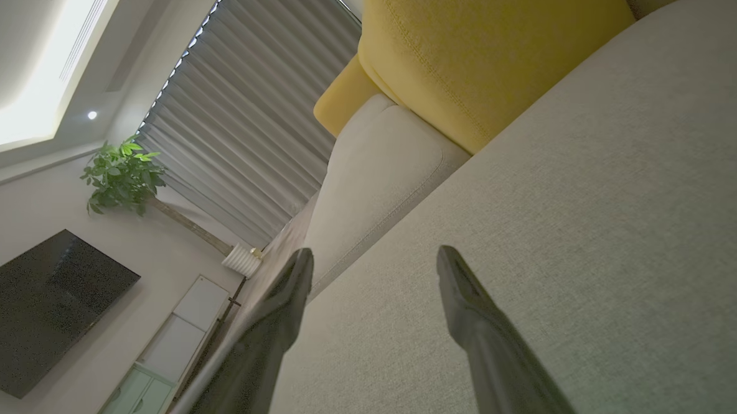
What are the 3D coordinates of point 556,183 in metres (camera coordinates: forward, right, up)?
(0.264, 0.162, 0.021)

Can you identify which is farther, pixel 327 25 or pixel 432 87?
pixel 327 25

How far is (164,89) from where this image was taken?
3.654m

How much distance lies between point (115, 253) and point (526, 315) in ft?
11.981

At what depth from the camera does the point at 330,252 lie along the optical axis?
72.7cm

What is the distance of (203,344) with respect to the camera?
2415 millimetres

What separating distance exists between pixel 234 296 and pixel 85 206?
5.589 ft

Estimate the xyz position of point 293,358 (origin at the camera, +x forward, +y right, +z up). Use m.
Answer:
(0.409, -0.104, -0.211)

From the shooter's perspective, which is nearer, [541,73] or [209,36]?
[541,73]

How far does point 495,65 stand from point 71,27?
364.8 centimetres

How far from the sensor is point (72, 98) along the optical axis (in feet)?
9.617

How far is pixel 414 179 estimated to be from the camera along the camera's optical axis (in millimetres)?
651

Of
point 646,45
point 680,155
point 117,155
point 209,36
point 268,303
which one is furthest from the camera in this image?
point 209,36

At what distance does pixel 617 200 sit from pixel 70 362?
3.103m

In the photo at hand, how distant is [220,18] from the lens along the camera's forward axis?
3419 mm

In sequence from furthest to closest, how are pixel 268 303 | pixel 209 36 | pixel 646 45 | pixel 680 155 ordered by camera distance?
pixel 209 36
pixel 646 45
pixel 680 155
pixel 268 303

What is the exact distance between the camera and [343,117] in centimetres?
291.9

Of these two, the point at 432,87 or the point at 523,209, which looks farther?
the point at 432,87

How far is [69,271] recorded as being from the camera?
2.357 meters

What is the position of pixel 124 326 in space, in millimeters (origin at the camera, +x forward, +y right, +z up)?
(2425, -2033, -992)

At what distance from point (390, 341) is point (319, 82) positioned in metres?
3.792

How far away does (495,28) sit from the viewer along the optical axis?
47.1 cm

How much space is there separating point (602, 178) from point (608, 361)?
0.140 m
